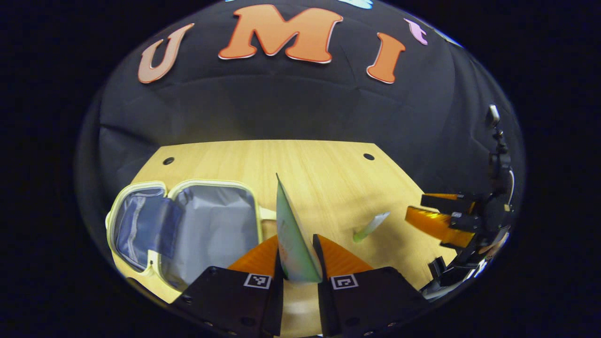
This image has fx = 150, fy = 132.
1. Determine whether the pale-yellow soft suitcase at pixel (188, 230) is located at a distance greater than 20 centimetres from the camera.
yes
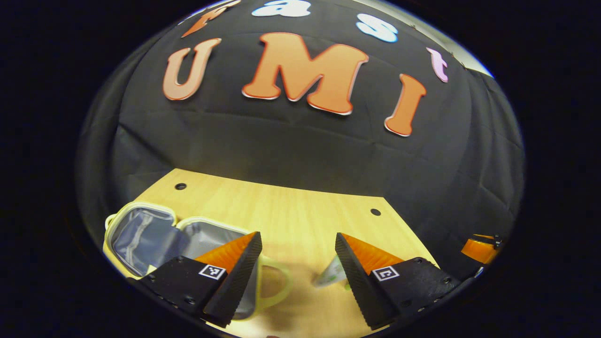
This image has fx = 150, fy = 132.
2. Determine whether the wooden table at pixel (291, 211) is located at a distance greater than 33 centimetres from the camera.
yes
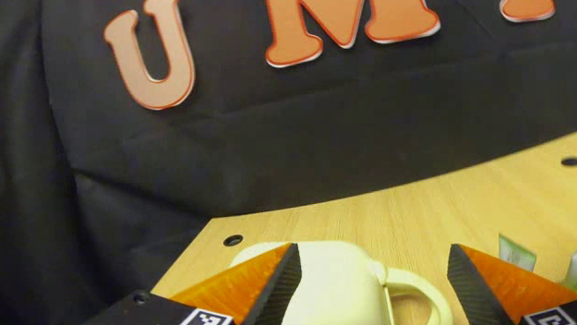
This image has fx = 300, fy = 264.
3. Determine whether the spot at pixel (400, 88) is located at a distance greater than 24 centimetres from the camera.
yes
